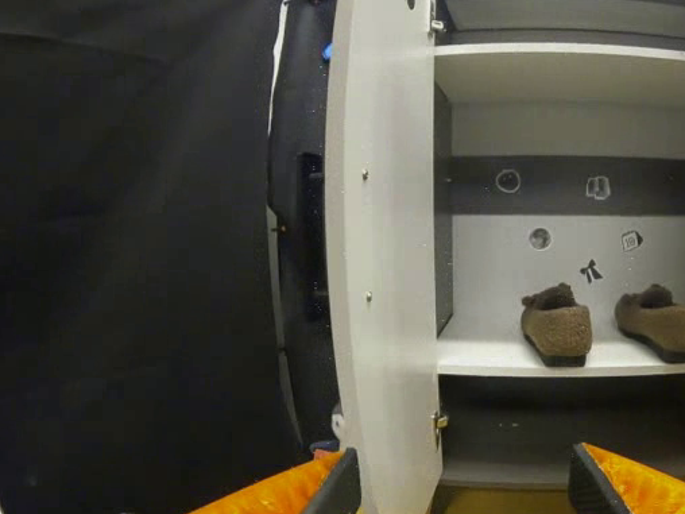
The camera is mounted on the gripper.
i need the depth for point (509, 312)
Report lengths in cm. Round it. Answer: ~73 cm
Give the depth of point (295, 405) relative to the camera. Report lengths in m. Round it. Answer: ~1.39 m
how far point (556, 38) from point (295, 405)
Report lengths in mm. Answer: ~1386 mm
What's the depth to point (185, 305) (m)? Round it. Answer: ~1.04 m
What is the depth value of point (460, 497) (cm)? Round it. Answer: ~62 cm
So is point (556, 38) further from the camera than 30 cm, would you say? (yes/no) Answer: yes
